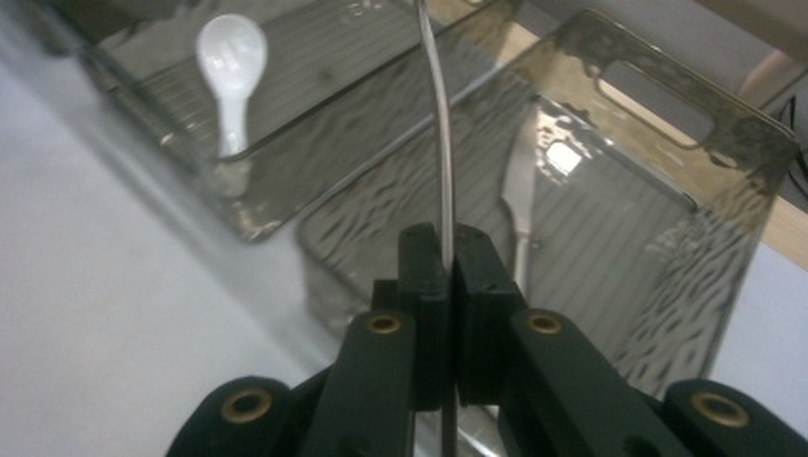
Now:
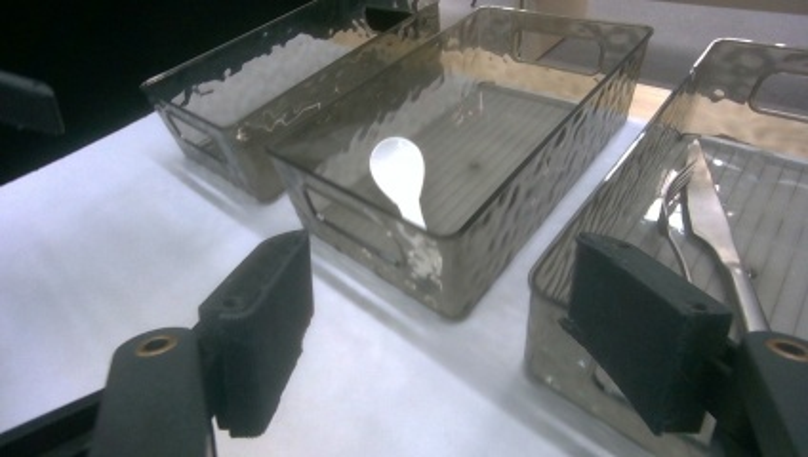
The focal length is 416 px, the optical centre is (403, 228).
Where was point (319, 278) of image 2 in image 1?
[106, 169]
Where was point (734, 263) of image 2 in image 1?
[524, 233]
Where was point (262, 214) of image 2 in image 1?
[48, 69]
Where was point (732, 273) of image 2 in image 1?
[519, 242]
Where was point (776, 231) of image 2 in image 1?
[573, 208]
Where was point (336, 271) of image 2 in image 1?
[129, 163]
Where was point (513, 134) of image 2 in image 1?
[380, 49]
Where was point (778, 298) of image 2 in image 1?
[549, 268]
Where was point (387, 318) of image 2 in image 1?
[176, 228]
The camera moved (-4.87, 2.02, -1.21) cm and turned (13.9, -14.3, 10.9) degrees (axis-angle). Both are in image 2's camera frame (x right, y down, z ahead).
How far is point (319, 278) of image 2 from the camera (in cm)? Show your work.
Same point in image 1: (106, 169)
Lens distortion: small
With the camera's turn undone = (106, 169) rotated by (-13.9, 14.3, -10.9) degrees = (243, 313)
Parallax in x = 243 − 319 = -76 px
Pixels from centre = 243 − 403 = -160 px
Depth = (focal length × move right − pixels from centre × move ahead) / parallax = (416 × (-4.87) − (-160) × (-1.21)) / (-76) = (-2025.92 − 193.6) / (-76) = -2219.52 / (-76) = 29.2 cm
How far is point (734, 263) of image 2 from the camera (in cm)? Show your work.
Same point in image 1: (524, 233)
Lens distortion: small
With the camera's turn undone = (524, 233) rotated by (-13.9, 14.3, -10.9) degrees = (662, 305)
Parallax in x = 662 − 734 = -72 px
Pixels from centre = 662 − 403 = 259 px
Depth = (focal length × move right − pixels from centre × move ahead) / parallax = (416 × (-4.87) − 259 × (-1.21)) / (-72) = (-2025.92 − (-313.39)) / (-72) = -1712.53 / (-72) = 23.8 cm
